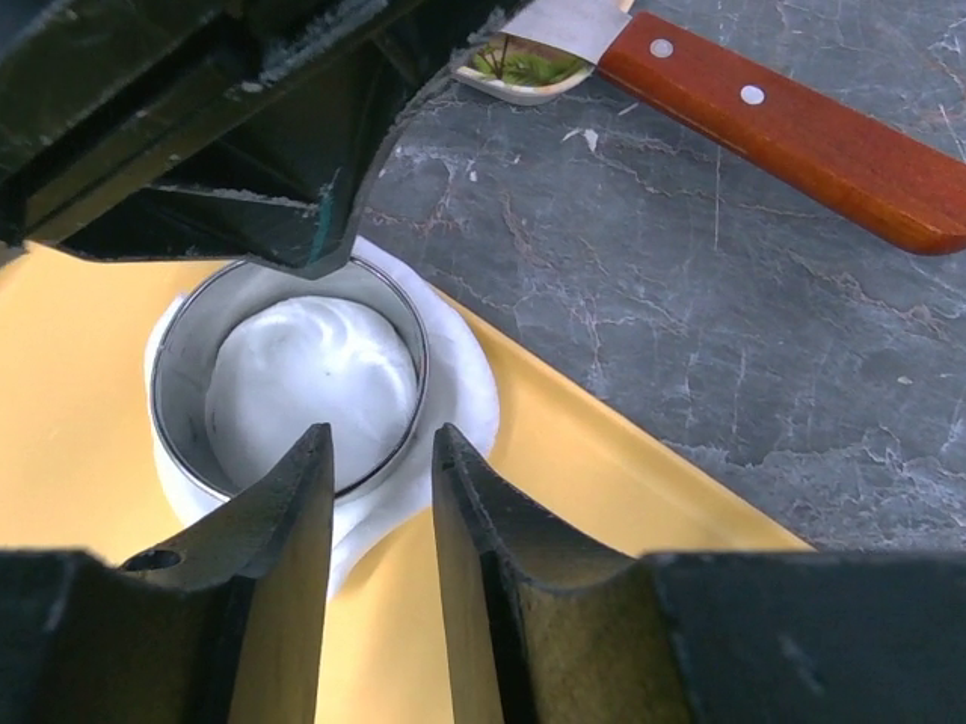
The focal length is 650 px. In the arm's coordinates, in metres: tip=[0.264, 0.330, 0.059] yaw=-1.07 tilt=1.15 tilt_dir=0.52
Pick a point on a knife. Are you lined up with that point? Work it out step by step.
Knife: pixel (922, 199)
Going straight down, the gripper lands at: (388, 453)
Offset right in the image ≈ 0.145 m
Offset up in the image ≈ 0.067 m
Image right, in the arm's axes = (cos(yaw), sin(yaw)) = (cos(-1.07), sin(-1.07)) = (0.480, -0.877)
Image up, in the arm's axes = (-sin(yaw), cos(yaw)) = (0.877, 0.480)
Move = offset right * image right + offset up * image up = 0.145 * (0.480, -0.877) + 0.067 * (0.877, 0.480) = (0.128, -0.095) m
New position = tip + move = (0.264, 0.330) + (0.128, -0.095) = (0.392, 0.235) m
Distance to move = sqrt(0.128^2 + (-0.095)^2) = 0.159 m
Lined up (within 0.02 m)? 0.159 >= 0.02, so no
